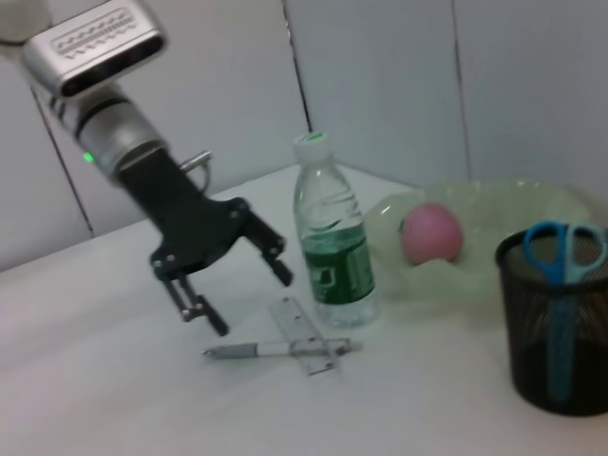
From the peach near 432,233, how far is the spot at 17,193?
Roughly 64.1 cm
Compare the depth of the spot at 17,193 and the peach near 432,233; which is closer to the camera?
The peach near 432,233
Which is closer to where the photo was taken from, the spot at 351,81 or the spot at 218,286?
The spot at 218,286
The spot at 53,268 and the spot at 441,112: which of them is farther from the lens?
The spot at 53,268
